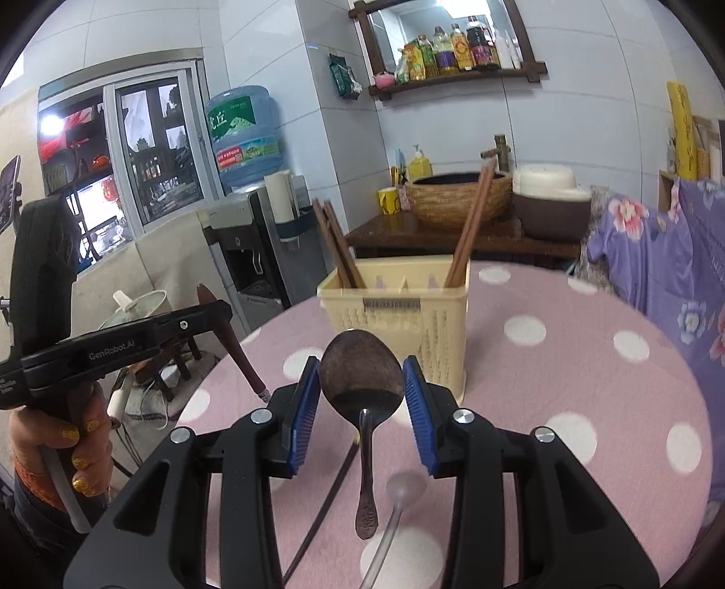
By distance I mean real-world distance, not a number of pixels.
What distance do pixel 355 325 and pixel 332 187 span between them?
2.737ft

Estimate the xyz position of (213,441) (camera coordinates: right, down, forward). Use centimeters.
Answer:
(-4.6, 4.6, 6.8)

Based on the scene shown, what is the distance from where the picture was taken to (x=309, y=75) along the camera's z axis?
2.510ft

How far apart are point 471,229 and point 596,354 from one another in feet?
0.868

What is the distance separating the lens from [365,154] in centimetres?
107.3

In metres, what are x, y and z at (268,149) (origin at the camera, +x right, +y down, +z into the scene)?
(-0.343, -0.528, 0.886)

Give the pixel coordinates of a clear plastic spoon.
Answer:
(399, 503)

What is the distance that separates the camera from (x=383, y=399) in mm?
109

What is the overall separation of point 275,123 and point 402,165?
23.17 inches

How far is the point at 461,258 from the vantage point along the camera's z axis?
0.846 feet

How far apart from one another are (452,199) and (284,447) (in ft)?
2.622

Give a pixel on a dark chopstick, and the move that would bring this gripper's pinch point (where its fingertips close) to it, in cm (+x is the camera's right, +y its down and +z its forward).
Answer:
(327,499), offset (-3.4, 16.6, 8.7)

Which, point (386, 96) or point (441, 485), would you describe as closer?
point (441, 485)

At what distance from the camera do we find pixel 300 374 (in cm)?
40.0

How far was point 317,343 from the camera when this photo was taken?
1.511 ft

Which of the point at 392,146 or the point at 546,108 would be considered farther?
the point at 392,146

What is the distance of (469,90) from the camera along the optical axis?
0.852 meters

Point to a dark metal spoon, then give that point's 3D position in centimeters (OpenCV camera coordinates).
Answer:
[361, 376], at (0.0, 3.4, 11.1)

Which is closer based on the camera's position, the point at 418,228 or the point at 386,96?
the point at 418,228

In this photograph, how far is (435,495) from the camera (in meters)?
0.200
